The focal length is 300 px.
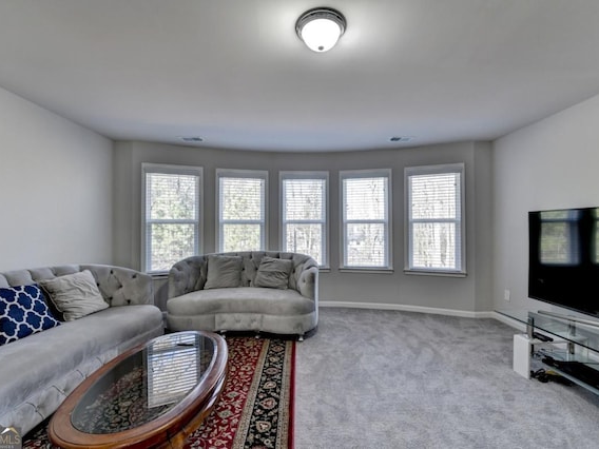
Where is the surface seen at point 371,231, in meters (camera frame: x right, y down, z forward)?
(1.14, 0.11, 4.77)

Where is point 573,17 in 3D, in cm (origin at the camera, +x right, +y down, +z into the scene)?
(156, -118, 175)

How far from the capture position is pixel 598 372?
231cm

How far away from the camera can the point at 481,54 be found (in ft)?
6.97

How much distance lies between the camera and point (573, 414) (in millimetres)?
2096

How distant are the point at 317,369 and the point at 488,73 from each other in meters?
2.84

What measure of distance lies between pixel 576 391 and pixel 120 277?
429 cm

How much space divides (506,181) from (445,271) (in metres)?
1.44

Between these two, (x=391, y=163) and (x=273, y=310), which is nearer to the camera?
(x=273, y=310)

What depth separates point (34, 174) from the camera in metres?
2.94

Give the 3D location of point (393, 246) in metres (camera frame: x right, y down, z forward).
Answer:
(1.45, 0.33, 4.68)

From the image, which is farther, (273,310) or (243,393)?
(273,310)

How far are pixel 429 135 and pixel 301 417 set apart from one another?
3619 millimetres

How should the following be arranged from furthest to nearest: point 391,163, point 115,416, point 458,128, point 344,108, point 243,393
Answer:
point 391,163
point 458,128
point 344,108
point 243,393
point 115,416

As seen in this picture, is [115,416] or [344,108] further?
[344,108]

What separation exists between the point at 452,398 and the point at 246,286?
105 inches

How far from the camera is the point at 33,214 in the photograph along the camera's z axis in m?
2.92

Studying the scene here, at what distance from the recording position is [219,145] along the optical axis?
4.47 metres

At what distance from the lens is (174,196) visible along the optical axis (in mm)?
4402

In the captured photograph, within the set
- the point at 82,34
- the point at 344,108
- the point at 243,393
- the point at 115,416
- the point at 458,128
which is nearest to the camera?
the point at 115,416

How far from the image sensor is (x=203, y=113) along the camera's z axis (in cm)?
317

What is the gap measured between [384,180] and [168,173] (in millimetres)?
3262

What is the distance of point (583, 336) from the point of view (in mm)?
2466
